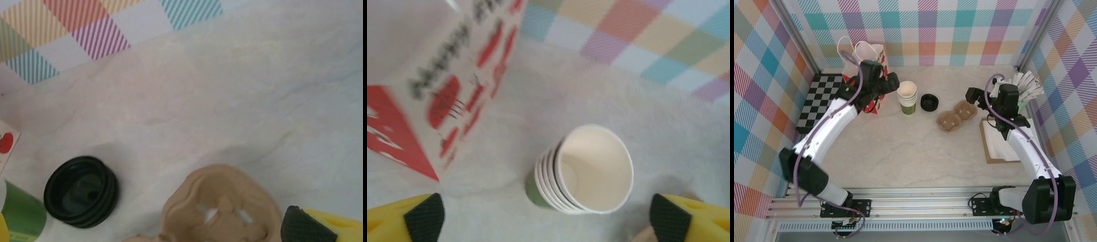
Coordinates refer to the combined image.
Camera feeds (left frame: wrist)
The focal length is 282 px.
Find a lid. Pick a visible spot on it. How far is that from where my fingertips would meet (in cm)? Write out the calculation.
Where the fingertips would meet: pixel (146, 225), depth ≈ 9.3 cm
Lid: pixel (81, 191), depth ≈ 37.8 cm
Ahead = object depth - fingertip depth = 37.8 - 9.3 = 28.5 cm
Right of the fingertips ≈ -8.2 cm
Down from the fingertips ≈ 6.2 cm
Straight-line distance = √(ahead² + right² + down²) = √(28.5² + (-8.2)² + 6.2²) = 30.3 cm
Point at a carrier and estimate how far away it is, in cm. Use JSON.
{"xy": [202, 232], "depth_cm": 30.1}
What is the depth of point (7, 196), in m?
0.342
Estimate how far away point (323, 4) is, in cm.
38.4
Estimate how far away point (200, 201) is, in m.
0.295
